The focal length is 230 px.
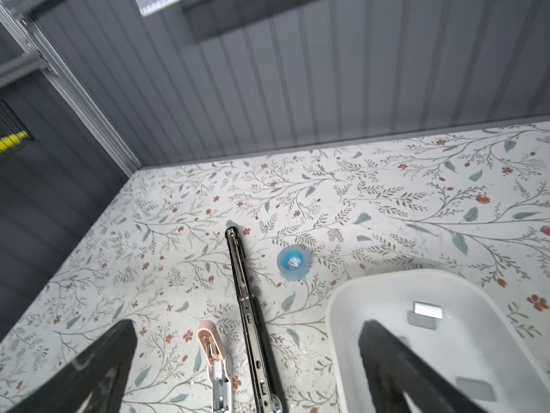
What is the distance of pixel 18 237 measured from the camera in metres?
0.50

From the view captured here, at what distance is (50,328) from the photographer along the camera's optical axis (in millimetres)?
434

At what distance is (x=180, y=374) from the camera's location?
1.090 ft

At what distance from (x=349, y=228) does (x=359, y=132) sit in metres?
0.27

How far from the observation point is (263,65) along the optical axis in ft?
1.67

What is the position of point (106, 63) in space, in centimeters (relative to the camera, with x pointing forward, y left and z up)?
(55.6, 44.7, 35.6)

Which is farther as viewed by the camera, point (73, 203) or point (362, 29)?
point (73, 203)

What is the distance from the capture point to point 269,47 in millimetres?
481

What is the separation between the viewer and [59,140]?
0.59 m

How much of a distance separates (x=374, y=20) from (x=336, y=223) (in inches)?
13.60

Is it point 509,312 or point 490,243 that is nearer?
point 509,312

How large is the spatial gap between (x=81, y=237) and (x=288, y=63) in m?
0.74

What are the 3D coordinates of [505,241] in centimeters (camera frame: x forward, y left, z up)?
(35.7, -31.0, -4.4)

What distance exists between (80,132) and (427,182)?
0.91 metres

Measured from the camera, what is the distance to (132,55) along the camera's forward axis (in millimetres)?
531

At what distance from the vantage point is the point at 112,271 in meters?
0.49

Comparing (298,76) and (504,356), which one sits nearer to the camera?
(504,356)

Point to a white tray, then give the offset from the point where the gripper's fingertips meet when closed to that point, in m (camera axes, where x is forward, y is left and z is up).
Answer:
[334, 307], offset (0.196, -0.081, -0.065)
